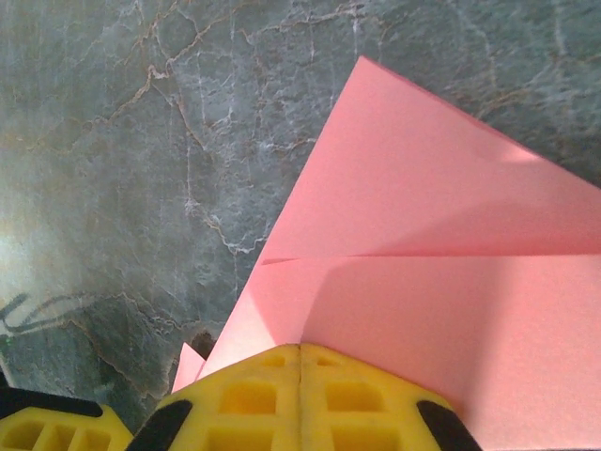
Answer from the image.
(1) left or right for the paper @ (430, 253)
Solution: right
(2) How far does the camera sit from the paper @ (430, 253), in meters?
Solution: 0.069
